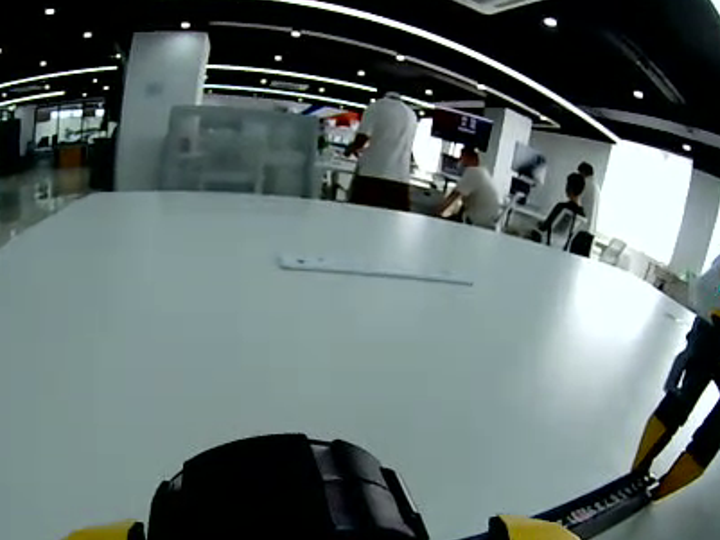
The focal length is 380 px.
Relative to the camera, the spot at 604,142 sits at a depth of 5.3 m.
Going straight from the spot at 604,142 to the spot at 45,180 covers 8.5 m.
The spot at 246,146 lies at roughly 1.1 m from the camera.
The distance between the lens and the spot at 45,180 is 3.8 m.
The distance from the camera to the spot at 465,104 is 6.3 m.
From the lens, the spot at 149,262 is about 0.4 m away.
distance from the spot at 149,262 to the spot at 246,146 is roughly 0.8 m
